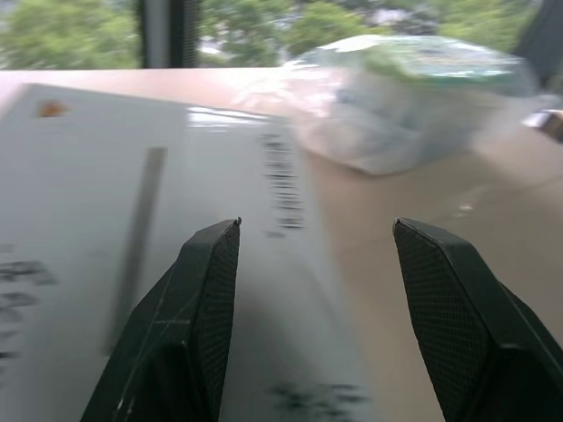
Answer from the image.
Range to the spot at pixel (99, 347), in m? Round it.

around 0.08 meters

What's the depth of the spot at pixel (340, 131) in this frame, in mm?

around 380 millimeters

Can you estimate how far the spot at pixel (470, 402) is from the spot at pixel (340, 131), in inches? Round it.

around 13 inches

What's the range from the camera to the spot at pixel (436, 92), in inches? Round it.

around 14 inches

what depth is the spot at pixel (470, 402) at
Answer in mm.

around 63 millimeters

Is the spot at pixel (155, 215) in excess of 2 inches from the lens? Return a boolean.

true

